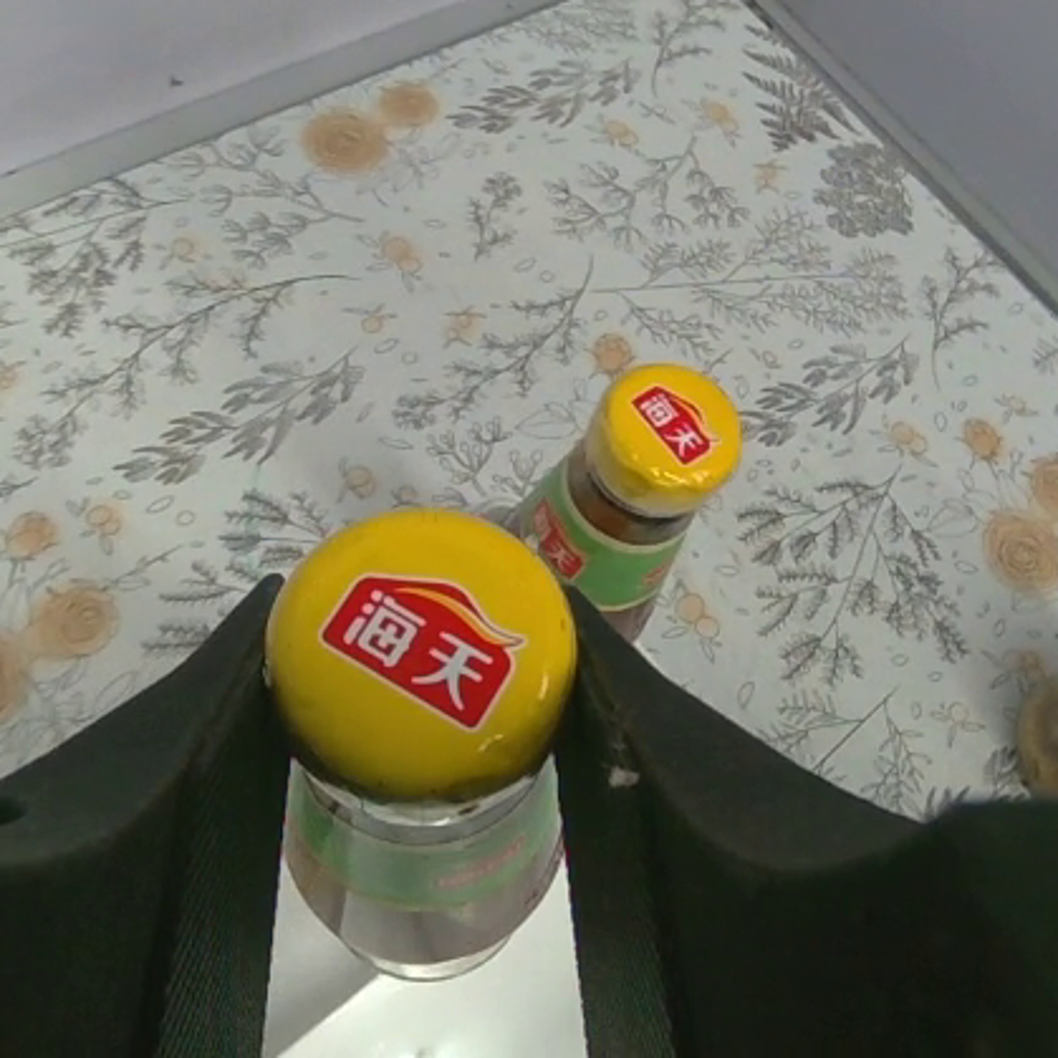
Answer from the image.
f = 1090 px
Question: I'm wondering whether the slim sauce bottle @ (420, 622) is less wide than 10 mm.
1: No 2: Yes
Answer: 1

